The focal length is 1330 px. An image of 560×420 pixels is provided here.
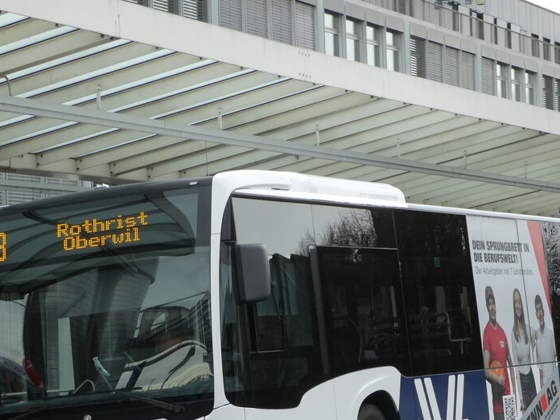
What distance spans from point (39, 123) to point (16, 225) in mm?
6944

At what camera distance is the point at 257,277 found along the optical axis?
976 centimetres

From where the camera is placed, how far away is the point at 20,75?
616 inches

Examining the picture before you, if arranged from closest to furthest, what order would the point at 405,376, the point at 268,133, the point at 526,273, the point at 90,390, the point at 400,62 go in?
the point at 90,390
the point at 405,376
the point at 526,273
the point at 268,133
the point at 400,62

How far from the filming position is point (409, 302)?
1223cm

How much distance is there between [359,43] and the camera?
36.5 m

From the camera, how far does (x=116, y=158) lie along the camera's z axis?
19.7 meters

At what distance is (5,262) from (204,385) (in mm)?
2048

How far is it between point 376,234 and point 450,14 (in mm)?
30462

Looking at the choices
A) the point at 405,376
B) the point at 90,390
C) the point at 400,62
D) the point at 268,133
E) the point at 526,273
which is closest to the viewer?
the point at 90,390

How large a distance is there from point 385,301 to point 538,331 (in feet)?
11.1

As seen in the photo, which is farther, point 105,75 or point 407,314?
point 105,75

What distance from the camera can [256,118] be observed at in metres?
19.1

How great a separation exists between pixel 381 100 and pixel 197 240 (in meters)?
9.07

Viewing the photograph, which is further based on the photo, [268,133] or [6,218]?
[268,133]

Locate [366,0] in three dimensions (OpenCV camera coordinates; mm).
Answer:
(2531, -6124, 39064)

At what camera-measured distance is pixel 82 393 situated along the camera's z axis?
32.7ft

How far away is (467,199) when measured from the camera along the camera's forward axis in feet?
90.6

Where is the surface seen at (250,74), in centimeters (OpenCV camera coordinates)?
(-37, -169, 1670)

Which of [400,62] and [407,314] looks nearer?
[407,314]

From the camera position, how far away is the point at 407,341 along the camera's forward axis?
1208 centimetres

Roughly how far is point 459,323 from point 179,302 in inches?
159

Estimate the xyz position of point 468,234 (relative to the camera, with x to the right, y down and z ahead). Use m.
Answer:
(1.93, 0.25, 13.56)
